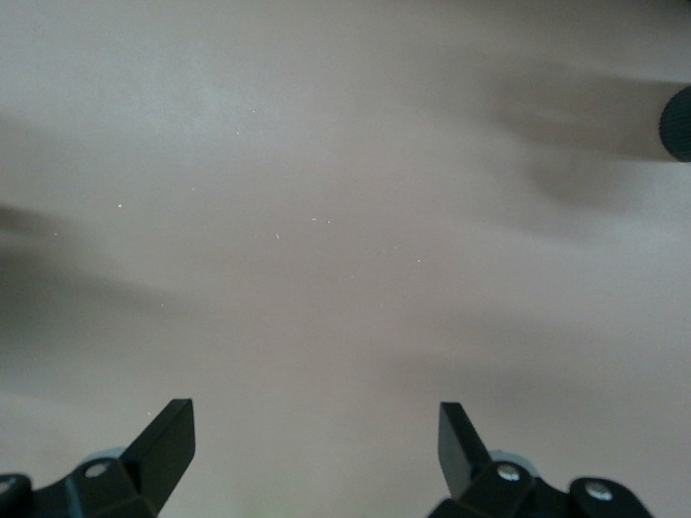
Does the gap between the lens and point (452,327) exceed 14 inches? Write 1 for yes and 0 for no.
1
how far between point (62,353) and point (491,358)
24 inches
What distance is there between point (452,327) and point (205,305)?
14 inches
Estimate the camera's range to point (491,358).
23 inches
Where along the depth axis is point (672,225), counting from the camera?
21 inches
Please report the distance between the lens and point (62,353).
24 inches
